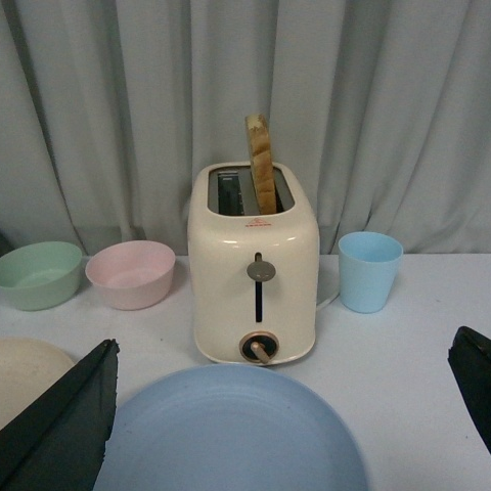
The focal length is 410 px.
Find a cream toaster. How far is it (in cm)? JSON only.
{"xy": [253, 261], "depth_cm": 35.9}
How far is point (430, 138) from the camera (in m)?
0.508
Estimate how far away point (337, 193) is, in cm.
55.8
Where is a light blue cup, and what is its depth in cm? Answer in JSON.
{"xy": [358, 276], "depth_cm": 48.1}
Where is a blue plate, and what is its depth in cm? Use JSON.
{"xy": [212, 427], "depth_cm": 36.6}
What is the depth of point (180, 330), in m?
0.489
